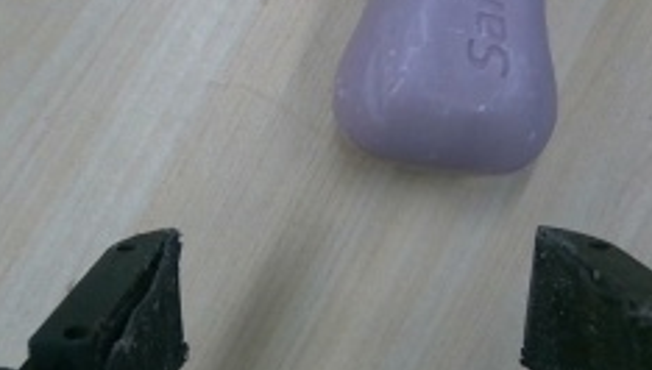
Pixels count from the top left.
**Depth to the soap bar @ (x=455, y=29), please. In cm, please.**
13.0 centimetres

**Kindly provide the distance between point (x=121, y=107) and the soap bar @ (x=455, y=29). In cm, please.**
8.4 centimetres

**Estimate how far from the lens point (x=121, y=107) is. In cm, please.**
15.4 centimetres

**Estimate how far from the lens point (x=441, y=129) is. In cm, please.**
12.9 centimetres

